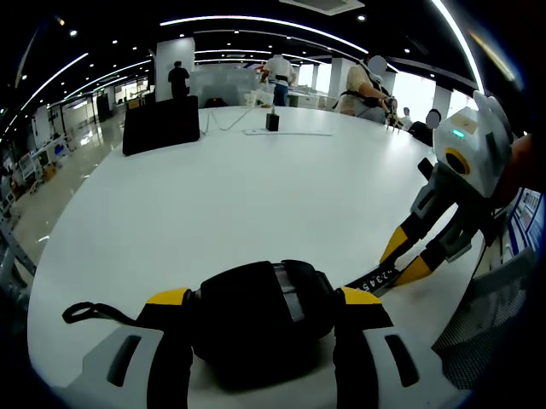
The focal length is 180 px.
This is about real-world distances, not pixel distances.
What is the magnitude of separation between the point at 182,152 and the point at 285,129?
0.35 meters

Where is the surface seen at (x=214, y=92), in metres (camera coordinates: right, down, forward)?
(-0.355, -0.748, 0.970)

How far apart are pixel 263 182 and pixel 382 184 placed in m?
0.27

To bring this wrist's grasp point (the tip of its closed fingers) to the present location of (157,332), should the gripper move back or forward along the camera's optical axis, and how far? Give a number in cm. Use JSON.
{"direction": "back", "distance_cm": 6.5}

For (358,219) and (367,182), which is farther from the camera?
(367,182)

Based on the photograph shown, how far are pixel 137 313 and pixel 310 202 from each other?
0.865 feet

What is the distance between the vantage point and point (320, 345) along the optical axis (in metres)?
0.12

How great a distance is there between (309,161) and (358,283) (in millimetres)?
293

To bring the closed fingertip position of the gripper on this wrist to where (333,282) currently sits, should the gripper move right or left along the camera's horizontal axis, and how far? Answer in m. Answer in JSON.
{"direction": "right", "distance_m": 0.062}

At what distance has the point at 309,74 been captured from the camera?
5.18 meters

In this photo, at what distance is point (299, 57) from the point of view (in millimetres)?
4919

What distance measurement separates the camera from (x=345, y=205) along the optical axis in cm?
26.8

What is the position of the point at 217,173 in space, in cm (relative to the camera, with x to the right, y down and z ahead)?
(-9.3, -6.1, 31.2)

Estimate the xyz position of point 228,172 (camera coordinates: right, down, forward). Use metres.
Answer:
(-0.074, -0.063, 0.318)

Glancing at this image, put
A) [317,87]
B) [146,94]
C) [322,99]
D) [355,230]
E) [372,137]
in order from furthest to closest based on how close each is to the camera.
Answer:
1. [317,87]
2. [322,99]
3. [146,94]
4. [372,137]
5. [355,230]

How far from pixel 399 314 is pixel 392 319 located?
0.01m

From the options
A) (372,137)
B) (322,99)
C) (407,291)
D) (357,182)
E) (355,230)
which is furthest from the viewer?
(322,99)

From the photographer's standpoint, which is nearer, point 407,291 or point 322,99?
point 407,291

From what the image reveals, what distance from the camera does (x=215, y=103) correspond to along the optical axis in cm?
97.3

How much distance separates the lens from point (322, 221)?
0.24 m

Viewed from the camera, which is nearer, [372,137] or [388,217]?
[388,217]

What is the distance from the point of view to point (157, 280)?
146 mm

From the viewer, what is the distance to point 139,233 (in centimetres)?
18.9

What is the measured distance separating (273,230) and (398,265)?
0.17 metres

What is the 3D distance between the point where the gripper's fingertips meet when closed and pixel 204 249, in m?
0.10

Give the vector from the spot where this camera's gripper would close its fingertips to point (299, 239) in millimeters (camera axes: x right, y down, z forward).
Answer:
(33, -20, 94)

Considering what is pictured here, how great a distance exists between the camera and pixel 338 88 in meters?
4.90
